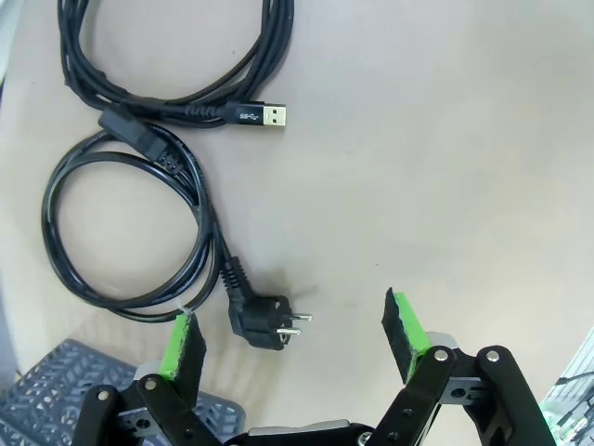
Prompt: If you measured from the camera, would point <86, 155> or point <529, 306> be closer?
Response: point <86, 155>

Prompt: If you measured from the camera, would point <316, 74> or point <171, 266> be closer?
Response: point <316, 74>

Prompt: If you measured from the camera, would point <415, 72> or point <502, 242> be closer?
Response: point <415, 72>

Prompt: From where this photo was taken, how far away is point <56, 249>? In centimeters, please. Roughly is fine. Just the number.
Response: 23

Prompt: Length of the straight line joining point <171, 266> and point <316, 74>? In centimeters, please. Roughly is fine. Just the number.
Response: 16

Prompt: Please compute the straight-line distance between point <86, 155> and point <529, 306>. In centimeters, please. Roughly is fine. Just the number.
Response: 36

